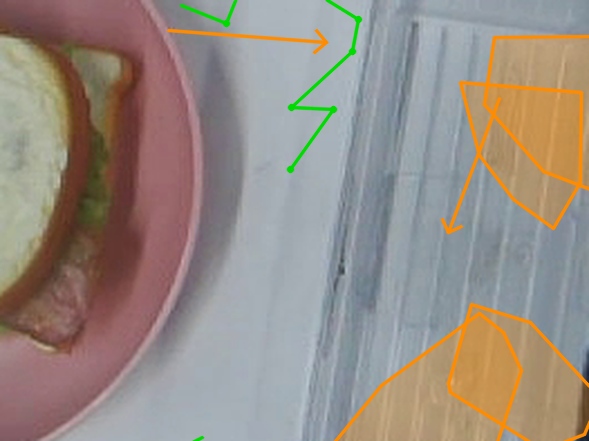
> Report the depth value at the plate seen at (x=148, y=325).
38.4cm
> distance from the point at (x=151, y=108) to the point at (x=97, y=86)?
2.2cm
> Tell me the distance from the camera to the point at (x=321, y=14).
41.5cm
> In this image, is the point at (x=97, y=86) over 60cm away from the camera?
No
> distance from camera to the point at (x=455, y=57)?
41.2cm
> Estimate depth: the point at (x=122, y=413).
41.3cm
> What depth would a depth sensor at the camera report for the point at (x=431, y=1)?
41.1cm
